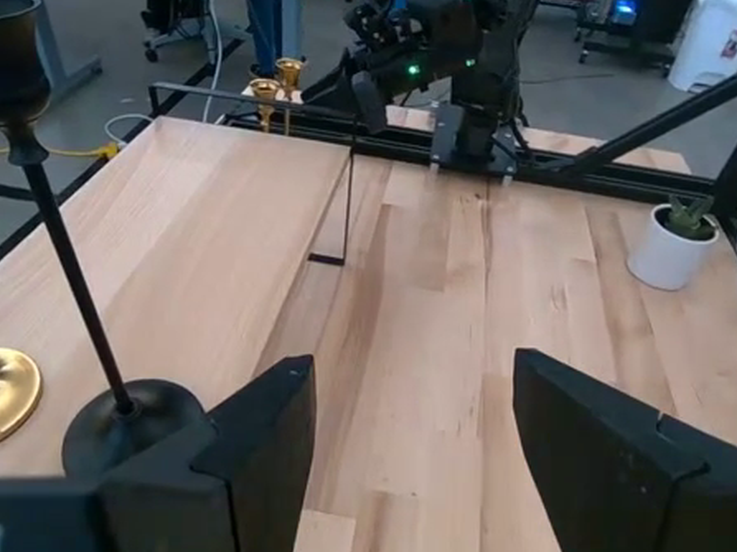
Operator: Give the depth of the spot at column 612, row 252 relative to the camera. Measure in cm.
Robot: 67.8 centimeters
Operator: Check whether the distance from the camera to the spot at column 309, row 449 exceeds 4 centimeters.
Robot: yes
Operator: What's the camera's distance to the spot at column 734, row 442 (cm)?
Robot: 47.9 centimeters
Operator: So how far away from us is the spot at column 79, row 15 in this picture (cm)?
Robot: 343.5 centimeters
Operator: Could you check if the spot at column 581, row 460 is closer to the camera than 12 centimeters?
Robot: yes
